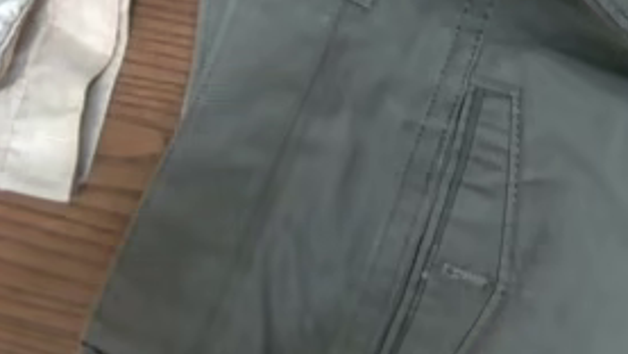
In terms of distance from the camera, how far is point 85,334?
28.9 cm

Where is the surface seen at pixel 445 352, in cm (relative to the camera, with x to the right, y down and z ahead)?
(5.0, 6.6, 27.5)

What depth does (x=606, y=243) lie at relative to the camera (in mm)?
273

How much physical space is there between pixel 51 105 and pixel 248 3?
8.3 cm

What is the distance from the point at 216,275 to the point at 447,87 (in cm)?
11.4

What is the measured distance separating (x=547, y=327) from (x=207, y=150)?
146 millimetres

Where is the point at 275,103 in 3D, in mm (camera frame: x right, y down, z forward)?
(-14, -28, 285)

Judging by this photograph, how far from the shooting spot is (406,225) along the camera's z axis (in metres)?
0.277

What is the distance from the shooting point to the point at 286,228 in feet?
0.930

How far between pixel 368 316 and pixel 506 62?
0.110m

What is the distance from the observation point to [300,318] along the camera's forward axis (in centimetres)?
28.2

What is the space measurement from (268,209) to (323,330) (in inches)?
1.98

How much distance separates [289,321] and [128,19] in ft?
0.426

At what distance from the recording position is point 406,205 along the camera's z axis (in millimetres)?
278

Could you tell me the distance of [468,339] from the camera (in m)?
0.275

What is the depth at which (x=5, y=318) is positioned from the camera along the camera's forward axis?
0.958ft

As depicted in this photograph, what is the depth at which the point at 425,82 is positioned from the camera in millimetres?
280

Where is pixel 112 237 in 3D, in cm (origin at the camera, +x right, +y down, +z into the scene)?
(-7.8, 2.3, 29.0)
